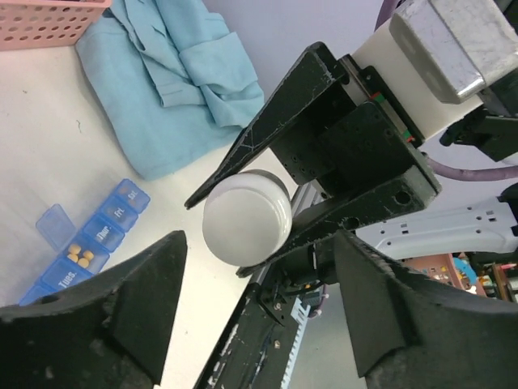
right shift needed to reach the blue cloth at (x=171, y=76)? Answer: no
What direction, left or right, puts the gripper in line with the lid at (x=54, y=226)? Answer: Should be left.
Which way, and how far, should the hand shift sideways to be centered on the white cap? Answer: Probably 5 millimeters to the left.
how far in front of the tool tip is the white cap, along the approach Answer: Approximately 9 millimeters.
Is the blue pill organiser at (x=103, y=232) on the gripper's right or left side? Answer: left
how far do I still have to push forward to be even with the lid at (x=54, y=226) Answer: The lid at (x=54, y=226) is 74 millimeters ahead.
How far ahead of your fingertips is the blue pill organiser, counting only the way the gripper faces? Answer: 94 millimeters more.
